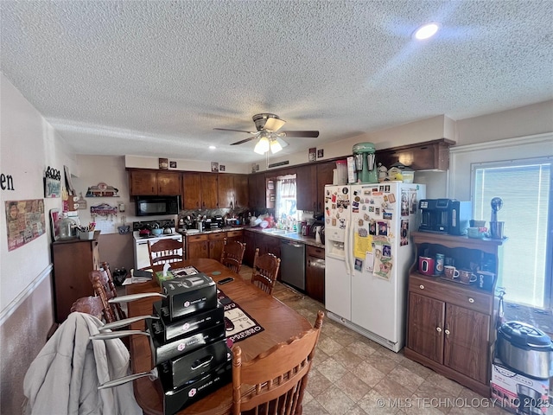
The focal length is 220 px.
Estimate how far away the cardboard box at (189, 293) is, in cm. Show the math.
Opposite edges: (164, 301), (217, 287)
Real size ≈ 23.3 cm
Apparent size = sqrt((217 - 164)^2 + (301 - 287)^2) = 55 px
Distance from the camera = focal length * real size / apparent size = 220 * 23.3 / 55 = 93.2 cm
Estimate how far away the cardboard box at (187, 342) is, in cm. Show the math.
Opposite edges: (148, 338), (225, 338)
Real size ≈ 30.9 cm
Apparent size = 225 - 148 = 77 px
Distance from the camera = focal length * real size / apparent size = 220 * 30.9 / 77 = 88.3 cm
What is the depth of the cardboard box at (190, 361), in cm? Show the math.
Opposite edges: (160, 378), (230, 350)
Real size ≈ 29.5 cm
Apparent size = sqrt((230 - 160)^2 + (378 - 350)^2) = 75 px
Distance from the camera = focal length * real size / apparent size = 220 * 29.5 / 75 = 86.5 cm
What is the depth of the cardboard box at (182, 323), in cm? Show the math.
Opposite edges: (151, 322), (224, 322)
Real size ≈ 30.3 cm
Apparent size = 224 - 151 = 73 px
Distance from the camera = focal length * real size / apparent size = 220 * 30.3 / 73 = 91.3 cm
